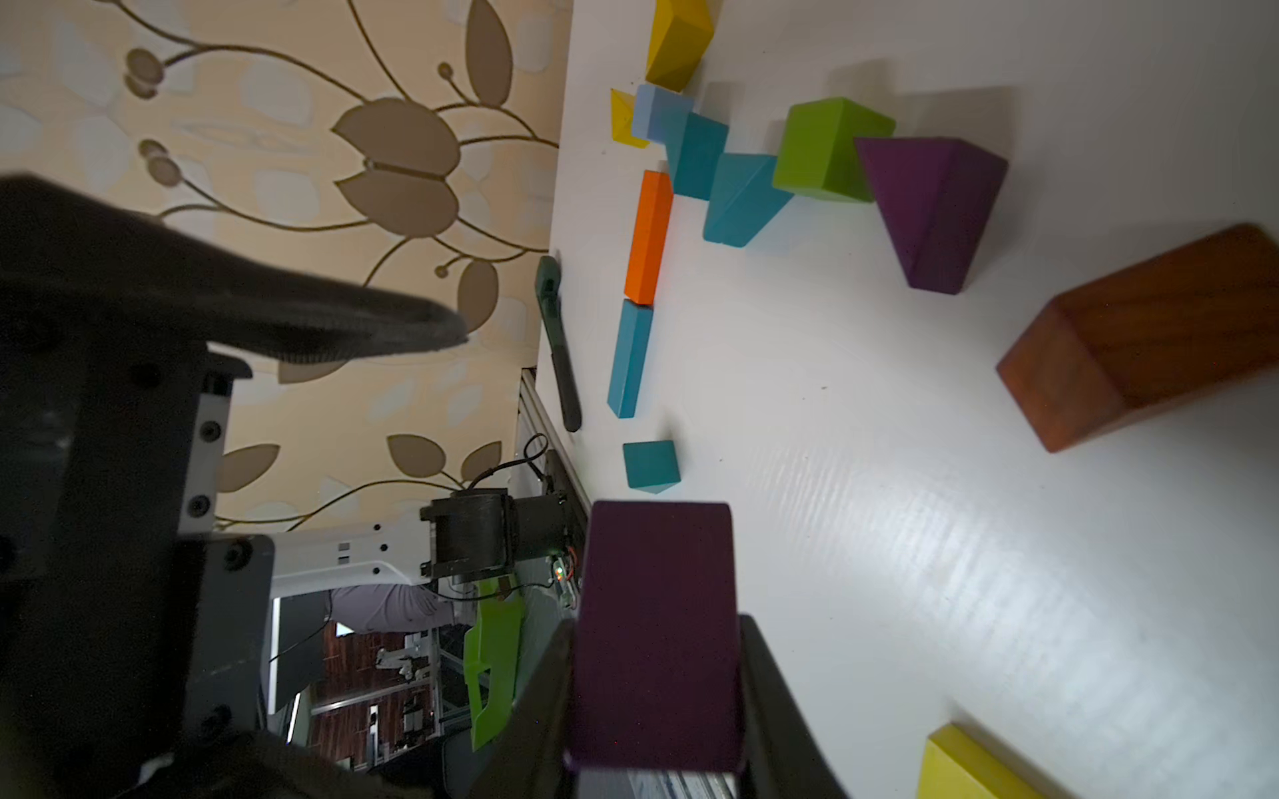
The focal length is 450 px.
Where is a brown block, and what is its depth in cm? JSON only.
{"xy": [1141, 346], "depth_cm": 9.7}
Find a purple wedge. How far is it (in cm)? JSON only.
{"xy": [657, 609], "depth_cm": 8.4}
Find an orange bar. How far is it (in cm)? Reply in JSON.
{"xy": [649, 236], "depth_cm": 31.2}
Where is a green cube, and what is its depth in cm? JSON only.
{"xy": [828, 149], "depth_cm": 16.3}
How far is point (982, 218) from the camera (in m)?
0.142
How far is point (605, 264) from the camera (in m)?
0.396
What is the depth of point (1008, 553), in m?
0.141
